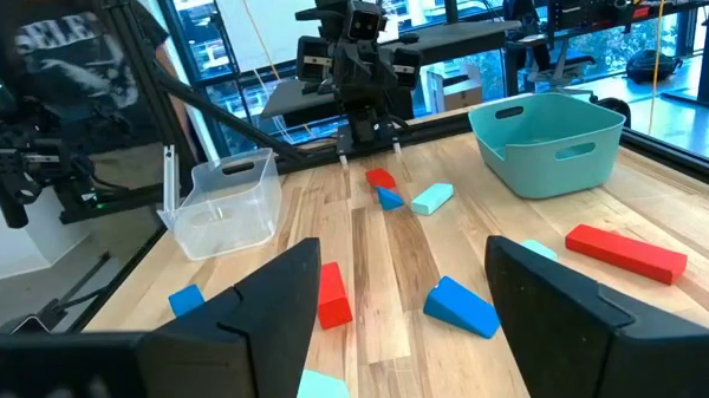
[request] Find the offset of the long red block at (638, 256) from the fingertip point, expressed in the gripper frame. Report lengths in cm. Use a full sentence.
[reply] Using the gripper's own axes, the move from the fingertips to the long red block at (638, 256) is 22.1 centimetres to the right, 11.7 centimetres down and 19.2 centimetres forward.
